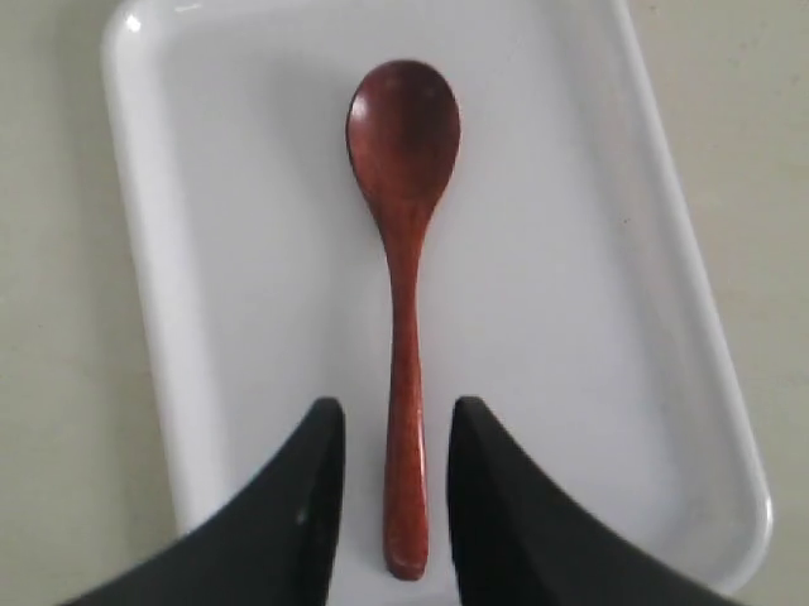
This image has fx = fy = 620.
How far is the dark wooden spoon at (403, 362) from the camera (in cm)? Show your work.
True span ~ 17.9 cm
Edges: (403, 61), (403, 578)
Apparent span = 578 - 61 = 517 px
Depth = focal length * true span / apparent span = 620 * 17.9 / 517 = 21.5 cm
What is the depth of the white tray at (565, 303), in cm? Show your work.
True span ~ 19.9 cm
Edges: (151, 341), (697, 252)
Apparent span = sqrt((697 - 151)**2 + (341 - 252)**2) = 553 px
Depth = focal length * true span / apparent span = 620 * 19.9 / 553 = 22.3 cm
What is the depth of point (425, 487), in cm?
21.3
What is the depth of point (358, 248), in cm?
23.3
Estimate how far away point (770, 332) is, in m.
0.227
